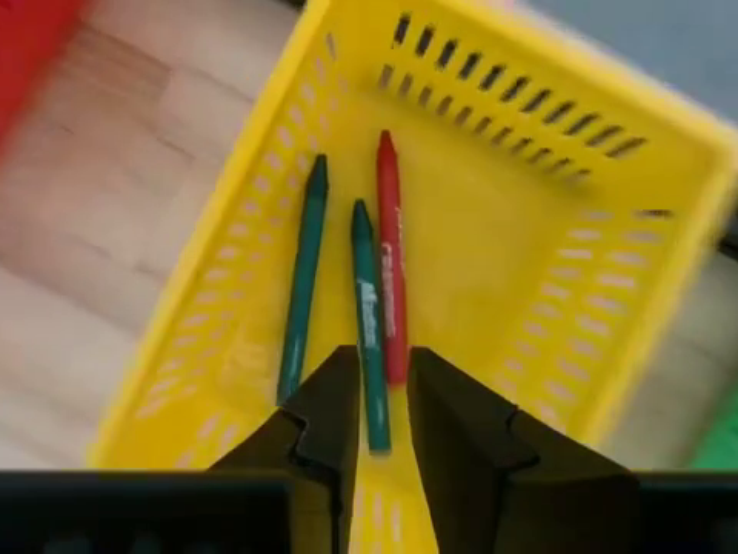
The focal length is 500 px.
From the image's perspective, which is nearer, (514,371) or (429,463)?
(429,463)

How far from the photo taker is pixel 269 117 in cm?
12.2

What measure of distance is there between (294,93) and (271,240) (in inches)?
2.20

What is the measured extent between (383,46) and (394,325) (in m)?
0.089

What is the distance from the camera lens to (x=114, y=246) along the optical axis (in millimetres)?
177

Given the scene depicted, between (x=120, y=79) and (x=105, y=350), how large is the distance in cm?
9.9

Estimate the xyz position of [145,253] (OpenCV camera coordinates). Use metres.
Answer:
(-0.082, -0.009, 0.177)

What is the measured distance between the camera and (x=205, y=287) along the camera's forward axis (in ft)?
0.439

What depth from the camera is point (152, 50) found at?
0.573 feet

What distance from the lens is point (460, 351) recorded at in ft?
0.595

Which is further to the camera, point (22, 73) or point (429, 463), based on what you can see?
point (22, 73)

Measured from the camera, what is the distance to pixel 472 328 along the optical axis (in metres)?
0.181

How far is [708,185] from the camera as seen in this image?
132mm

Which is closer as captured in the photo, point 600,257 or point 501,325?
point 600,257

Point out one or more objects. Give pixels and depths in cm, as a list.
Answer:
- red crayon [389, 246]: 17.4 cm
- yellow bin [529, 246]: 18.1 cm

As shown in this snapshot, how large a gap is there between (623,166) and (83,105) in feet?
0.598

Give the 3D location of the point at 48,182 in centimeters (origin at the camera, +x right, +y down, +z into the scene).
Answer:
(-11.7, -3.4, 17.4)

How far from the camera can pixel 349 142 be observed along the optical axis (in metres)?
0.176
